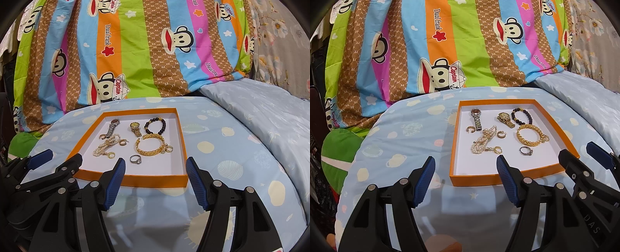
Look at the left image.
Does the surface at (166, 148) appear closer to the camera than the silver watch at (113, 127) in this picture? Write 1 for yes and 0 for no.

1

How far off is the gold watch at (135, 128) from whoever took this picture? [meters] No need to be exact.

Somewhere near 0.28 meters.

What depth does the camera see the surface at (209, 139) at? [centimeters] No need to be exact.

The surface at (209, 139) sits about 24 centimeters away.

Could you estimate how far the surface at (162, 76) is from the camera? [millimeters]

The surface at (162, 76) sits about 536 millimeters away.

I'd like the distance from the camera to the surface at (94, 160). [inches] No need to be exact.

Its depth is about 8 inches.

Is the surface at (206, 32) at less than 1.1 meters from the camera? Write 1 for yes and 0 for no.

1

